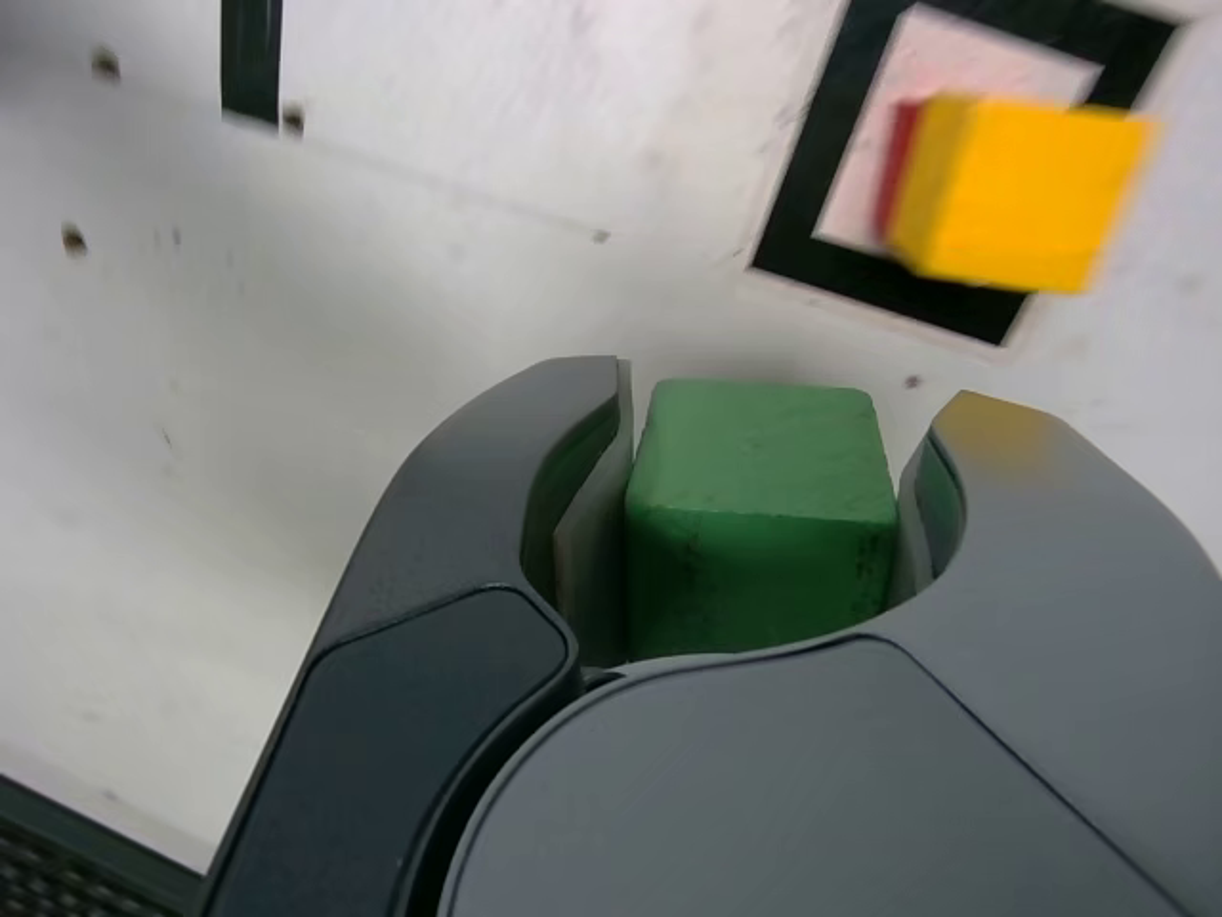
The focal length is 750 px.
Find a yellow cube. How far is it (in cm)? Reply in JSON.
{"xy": [1012, 186], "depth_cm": 19.4}
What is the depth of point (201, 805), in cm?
42.6
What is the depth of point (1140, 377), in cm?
25.8
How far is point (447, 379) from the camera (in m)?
0.28
